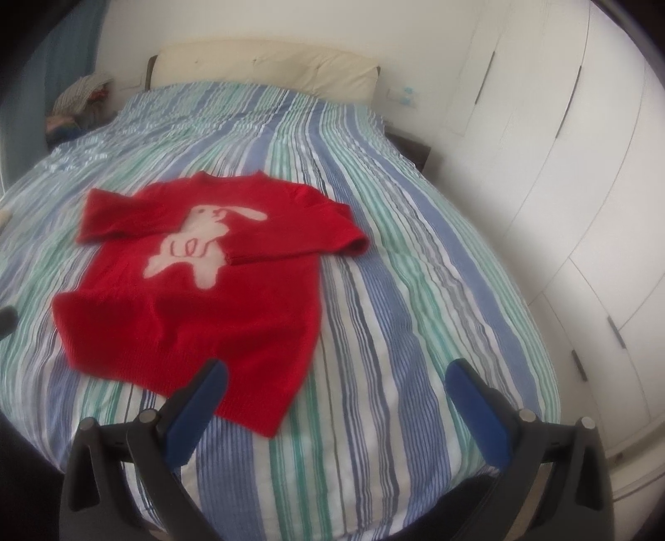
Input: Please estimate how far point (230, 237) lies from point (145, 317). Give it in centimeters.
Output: Straight line: 17.4 centimeters.
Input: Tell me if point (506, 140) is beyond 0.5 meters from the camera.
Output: Yes
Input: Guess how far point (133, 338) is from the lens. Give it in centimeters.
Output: Approximately 19.8 centimeters.
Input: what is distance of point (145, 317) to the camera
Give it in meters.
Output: I'd estimate 0.210 meters.
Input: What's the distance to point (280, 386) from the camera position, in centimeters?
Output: It's 21.8 centimeters away.
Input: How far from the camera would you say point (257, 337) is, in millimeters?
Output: It's 242 millimeters away.
